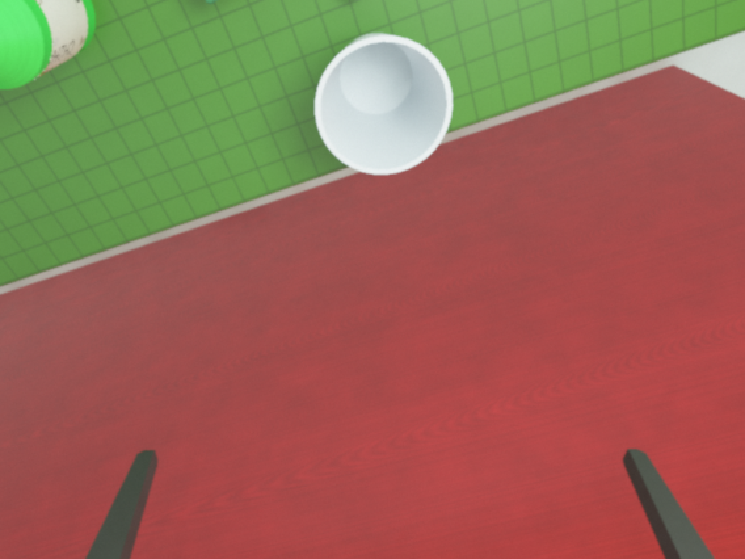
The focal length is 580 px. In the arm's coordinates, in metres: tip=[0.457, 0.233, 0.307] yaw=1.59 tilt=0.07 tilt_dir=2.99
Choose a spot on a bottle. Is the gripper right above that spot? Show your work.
Bottle: pixel (4, 26)
Where the gripper would land: (350, 57)
Gap right in the picture ≈ -0.181 m
Gap up in the picture ≈ 0.033 m
Picture right, in the arm's axes = (cos(yaw), sin(yaw)) = (cos(1.59), sin(1.59)) = (-0.019, 1.000)
Picture up, in the arm's axes = (-sin(yaw), cos(yaw)) = (-1.000, -0.019)
Move = gap right * picture right + gap up * picture up = -0.181 * (-0.019, 1.000) + 0.033 * (-1.000, -0.019) = (-0.030, -0.182) m
Goal = tip + move = (0.457, 0.233) + (-0.030, -0.182) = (0.427, 0.051) m
Distance to move = sqrt((-0.030)^2 + (-0.182)^2) = 0.184 m
Lined up (within 0.02 m)? 0.184 >= 0.02, so no
